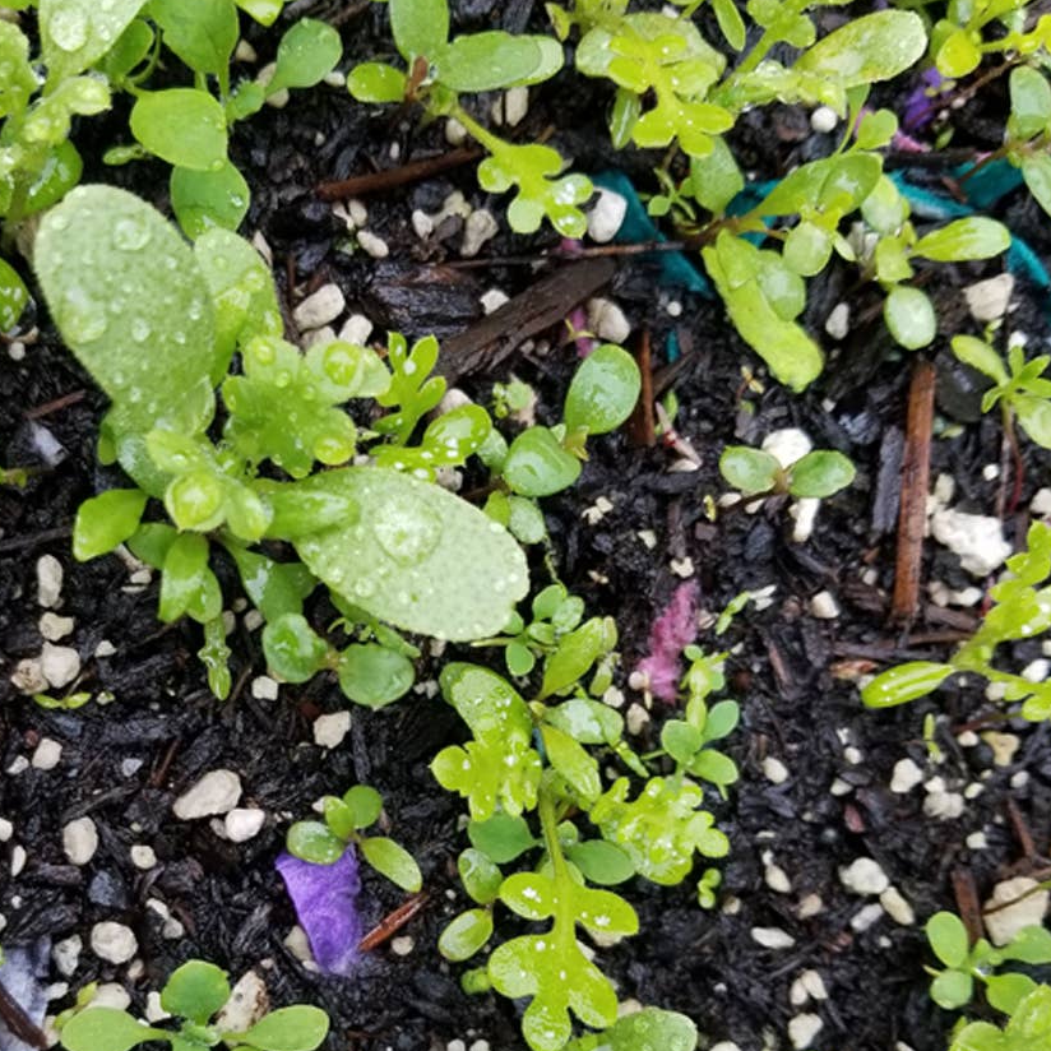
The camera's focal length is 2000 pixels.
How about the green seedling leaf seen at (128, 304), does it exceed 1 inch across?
No.

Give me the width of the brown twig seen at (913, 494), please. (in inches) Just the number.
0.1

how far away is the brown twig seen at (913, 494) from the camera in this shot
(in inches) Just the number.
9.3

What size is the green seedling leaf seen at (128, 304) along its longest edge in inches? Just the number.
1.0

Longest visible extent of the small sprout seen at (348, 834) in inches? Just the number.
0.6

